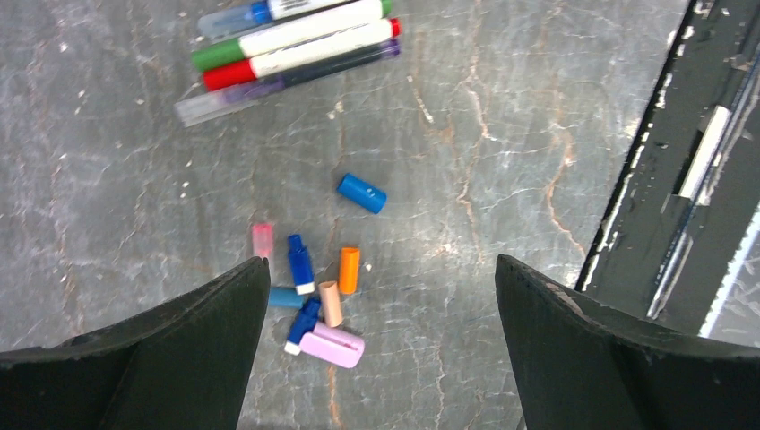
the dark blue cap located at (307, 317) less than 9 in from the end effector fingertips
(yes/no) Yes
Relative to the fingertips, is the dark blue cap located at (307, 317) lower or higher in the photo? Lower
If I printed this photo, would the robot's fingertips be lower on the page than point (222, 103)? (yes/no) Yes
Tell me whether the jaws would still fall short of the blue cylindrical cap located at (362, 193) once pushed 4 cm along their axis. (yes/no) Yes
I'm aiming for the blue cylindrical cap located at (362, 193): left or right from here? left
